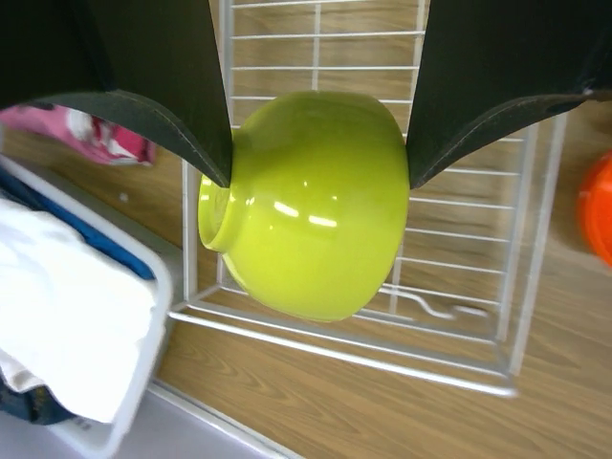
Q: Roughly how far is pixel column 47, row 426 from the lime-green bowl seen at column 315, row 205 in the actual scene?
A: roughly 481 millimeters
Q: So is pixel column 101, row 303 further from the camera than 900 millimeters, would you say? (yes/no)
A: no
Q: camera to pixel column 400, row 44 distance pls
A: roughly 338 millimeters
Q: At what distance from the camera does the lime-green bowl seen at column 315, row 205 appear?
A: roughly 128 millimeters
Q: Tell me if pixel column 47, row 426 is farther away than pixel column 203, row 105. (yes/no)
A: yes
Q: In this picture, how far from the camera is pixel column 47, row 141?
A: roughly 496 millimeters
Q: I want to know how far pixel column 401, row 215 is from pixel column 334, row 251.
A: roughly 27 millimeters
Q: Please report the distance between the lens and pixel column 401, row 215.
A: roughly 133 millimeters
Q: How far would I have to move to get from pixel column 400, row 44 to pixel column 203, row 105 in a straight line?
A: roughly 296 millimeters
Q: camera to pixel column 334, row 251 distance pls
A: roughly 132 millimeters
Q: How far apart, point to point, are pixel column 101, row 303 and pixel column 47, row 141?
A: roughly 277 millimeters
